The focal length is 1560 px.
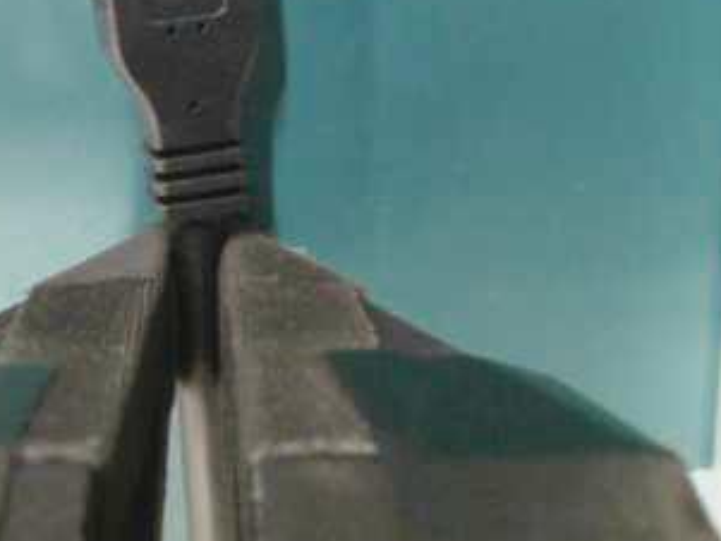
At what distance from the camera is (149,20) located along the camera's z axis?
0.155 m

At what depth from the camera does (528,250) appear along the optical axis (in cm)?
16.5

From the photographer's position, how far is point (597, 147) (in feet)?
0.527

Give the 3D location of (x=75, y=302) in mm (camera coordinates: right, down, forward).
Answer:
(-23, 3, 123)

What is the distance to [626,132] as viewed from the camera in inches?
6.30

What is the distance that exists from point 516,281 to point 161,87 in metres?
0.043

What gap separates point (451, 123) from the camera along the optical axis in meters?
0.158

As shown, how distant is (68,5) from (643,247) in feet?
0.211

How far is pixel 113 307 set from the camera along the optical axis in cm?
12.1

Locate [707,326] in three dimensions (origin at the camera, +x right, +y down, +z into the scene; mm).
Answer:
(37, 6, 170)

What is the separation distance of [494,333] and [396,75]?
0.103 feet

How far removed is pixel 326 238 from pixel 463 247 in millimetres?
14

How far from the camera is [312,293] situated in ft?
0.423

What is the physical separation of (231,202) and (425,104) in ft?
0.073

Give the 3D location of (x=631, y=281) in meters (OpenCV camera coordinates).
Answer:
(0.028, 0.001, 0.167)

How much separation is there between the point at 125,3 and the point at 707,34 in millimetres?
58

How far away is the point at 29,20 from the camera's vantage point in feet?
0.492

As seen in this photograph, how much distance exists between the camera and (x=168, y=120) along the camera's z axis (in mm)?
157
